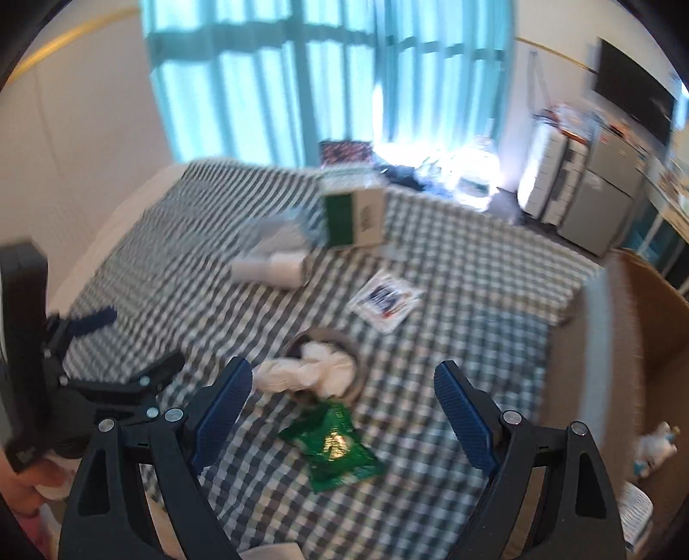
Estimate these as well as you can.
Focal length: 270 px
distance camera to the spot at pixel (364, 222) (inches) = 12.3
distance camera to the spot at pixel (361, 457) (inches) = 7.3
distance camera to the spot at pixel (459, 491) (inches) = 6.4
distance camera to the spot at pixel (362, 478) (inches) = 7.1
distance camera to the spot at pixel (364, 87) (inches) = 54.4
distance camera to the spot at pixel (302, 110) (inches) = 41.9
